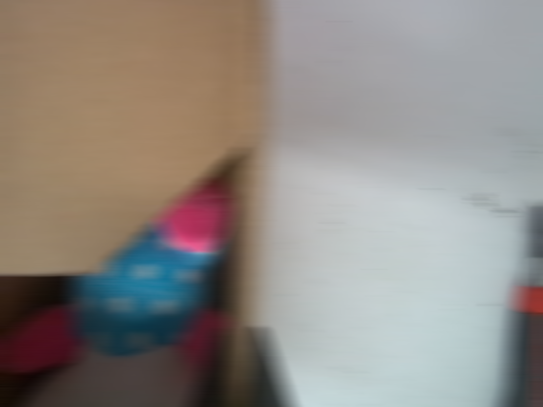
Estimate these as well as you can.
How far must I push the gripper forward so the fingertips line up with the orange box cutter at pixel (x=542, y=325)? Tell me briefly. 2.9 inches from the fingertips.
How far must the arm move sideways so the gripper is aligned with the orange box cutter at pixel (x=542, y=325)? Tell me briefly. I'd say 8.5 inches right.
